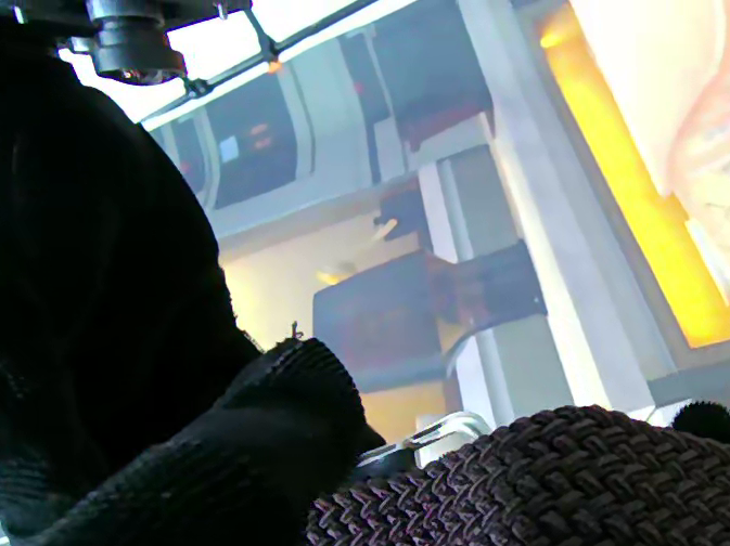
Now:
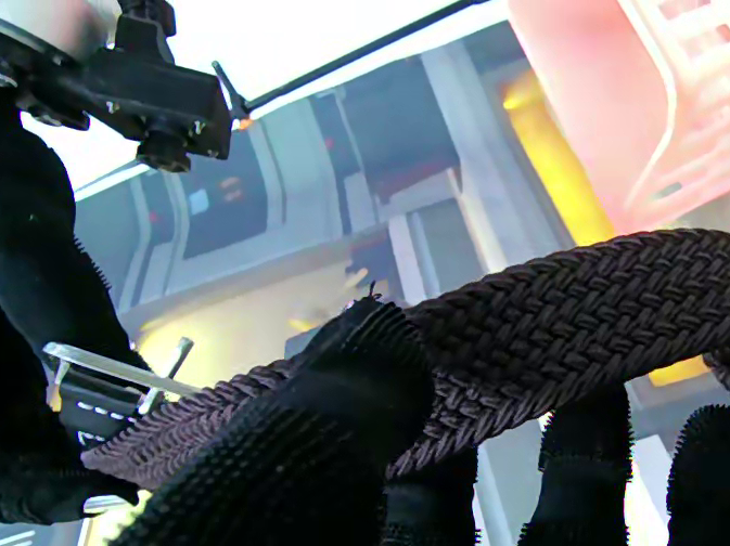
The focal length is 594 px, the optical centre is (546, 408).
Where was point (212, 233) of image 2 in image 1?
[242, 182]
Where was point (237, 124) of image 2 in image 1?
[265, 67]
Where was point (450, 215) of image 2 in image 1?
[482, 162]
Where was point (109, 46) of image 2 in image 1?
out of view
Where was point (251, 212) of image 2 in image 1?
[280, 161]
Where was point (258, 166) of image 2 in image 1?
[288, 112]
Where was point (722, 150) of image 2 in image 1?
out of view
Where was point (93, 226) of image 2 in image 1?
hidden
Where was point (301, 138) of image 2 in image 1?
[329, 81]
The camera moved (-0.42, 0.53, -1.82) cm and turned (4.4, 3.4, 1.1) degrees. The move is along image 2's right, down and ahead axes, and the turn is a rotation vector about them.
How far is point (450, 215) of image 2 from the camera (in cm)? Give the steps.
Match in image 1: (482, 162)
Lens distortion: small
With the camera's turn undone = (482, 162) rotated by (-4.4, -3.4, -1.1) degrees = (444, 214)
Disparity in x = 444 - 450 = -6 px, too small to triangulate
Depth ≈ 78.6 cm
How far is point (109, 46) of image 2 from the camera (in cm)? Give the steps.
Match in image 1: out of view, so can't triangulate
Depth ≈ 20.9 cm
